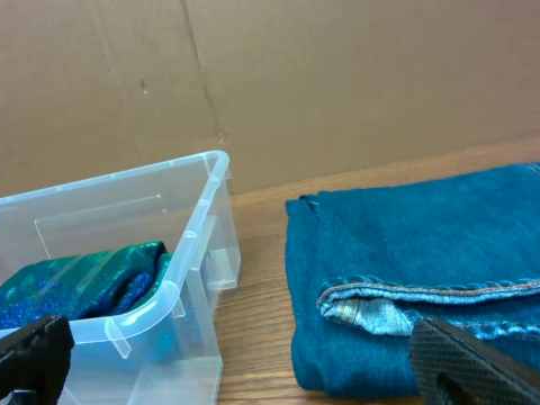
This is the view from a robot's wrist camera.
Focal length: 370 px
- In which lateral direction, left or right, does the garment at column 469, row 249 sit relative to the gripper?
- From the hand's current position, the garment at column 469, row 249 is to the right.
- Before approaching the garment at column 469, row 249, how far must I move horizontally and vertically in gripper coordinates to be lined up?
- To center the garment at column 469, row 249 on the tool axis, the gripper moves 7.4 in right and 3.5 in down.
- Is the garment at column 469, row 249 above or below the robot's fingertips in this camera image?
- The garment at column 469, row 249 appears above the robot's fingertips in the camera image.
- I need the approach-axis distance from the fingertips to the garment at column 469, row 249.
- The gripper's remaining advance to be level with the garment at column 469, row 249 is 7.3 in.
